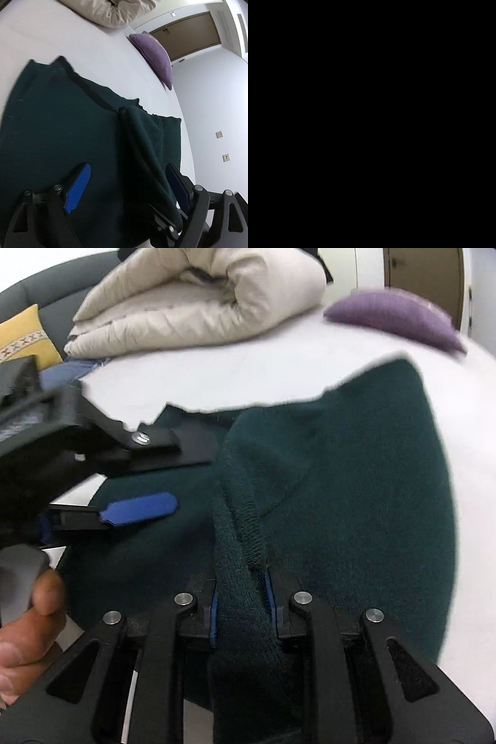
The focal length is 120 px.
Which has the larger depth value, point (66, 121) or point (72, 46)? Point (72, 46).
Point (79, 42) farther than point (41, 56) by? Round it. Roughly 0.08 m.
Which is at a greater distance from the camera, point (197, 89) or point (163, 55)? Point (197, 89).
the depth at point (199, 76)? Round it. Roughly 1.89 m.
